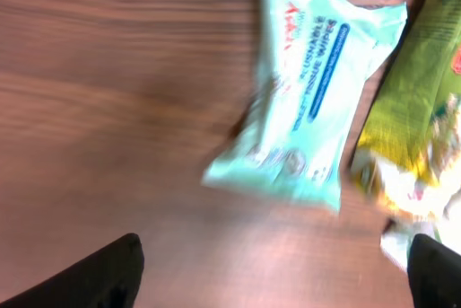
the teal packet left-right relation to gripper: Right.
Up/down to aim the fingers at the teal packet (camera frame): Up.
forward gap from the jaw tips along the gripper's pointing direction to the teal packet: 8.2 centimeters.
